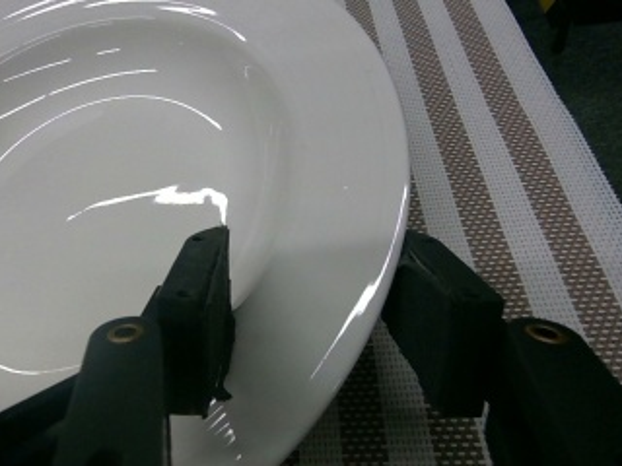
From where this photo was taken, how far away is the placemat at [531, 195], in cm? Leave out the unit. 15.2
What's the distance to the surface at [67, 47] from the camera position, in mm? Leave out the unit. 167
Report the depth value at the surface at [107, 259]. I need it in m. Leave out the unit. 0.134
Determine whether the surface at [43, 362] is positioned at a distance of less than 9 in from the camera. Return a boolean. True
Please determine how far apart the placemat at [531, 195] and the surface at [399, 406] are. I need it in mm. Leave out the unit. 86
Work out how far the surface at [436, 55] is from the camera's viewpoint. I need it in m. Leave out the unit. 0.199
